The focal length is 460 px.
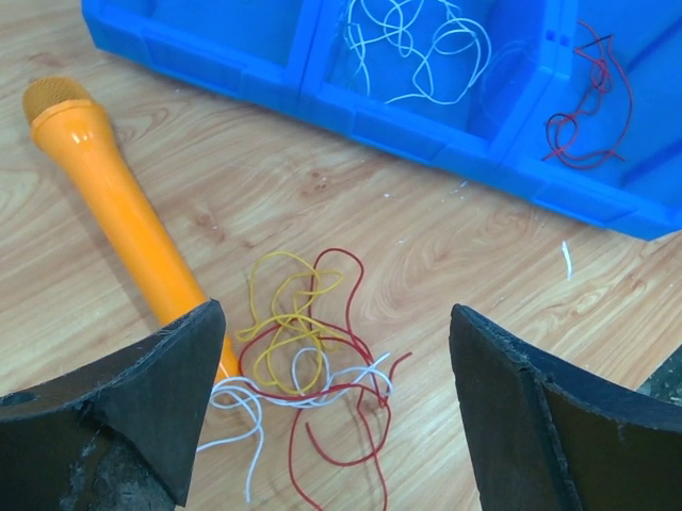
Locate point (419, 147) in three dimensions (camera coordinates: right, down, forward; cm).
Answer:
(5.8, -8.0, 34.3)

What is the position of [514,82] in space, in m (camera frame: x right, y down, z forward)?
(0.122, -0.122, 0.325)

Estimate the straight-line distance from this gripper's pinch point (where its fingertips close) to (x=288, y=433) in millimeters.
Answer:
180

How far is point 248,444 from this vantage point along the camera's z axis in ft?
0.954

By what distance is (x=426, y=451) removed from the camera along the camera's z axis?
31.1 cm

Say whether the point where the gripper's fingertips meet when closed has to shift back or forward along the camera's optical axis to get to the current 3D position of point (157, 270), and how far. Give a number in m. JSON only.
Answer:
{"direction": "forward", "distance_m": 0.135}

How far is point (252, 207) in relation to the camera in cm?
34.3

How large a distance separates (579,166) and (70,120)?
1.323 feet

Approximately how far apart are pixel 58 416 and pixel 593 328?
0.391 m

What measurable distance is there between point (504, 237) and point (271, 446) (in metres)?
0.241

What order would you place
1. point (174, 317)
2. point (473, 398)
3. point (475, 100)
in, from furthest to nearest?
point (475, 100) > point (174, 317) > point (473, 398)

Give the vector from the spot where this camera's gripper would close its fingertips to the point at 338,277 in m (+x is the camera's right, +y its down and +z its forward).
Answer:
(0.000, -0.003, 0.189)

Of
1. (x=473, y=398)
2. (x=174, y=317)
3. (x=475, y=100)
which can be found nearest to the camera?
(x=473, y=398)

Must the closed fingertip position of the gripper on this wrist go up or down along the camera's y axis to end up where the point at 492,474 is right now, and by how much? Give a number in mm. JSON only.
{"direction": "down", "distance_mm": 33}

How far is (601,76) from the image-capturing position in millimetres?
447

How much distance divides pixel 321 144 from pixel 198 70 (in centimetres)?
10.5

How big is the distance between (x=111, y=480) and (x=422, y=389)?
0.272 meters

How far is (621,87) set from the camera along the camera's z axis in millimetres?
450

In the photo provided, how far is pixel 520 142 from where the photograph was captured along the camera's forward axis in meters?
0.322

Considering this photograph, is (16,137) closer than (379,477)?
No

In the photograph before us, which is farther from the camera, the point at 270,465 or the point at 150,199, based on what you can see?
the point at 150,199

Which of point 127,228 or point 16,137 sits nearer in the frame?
point 127,228

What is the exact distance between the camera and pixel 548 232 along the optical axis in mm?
389

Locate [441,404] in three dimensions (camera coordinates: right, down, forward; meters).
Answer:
(0.071, 0.105, 0.324)

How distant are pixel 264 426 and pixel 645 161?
379 mm

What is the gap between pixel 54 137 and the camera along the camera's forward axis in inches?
11.35

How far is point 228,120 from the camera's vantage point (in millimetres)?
362
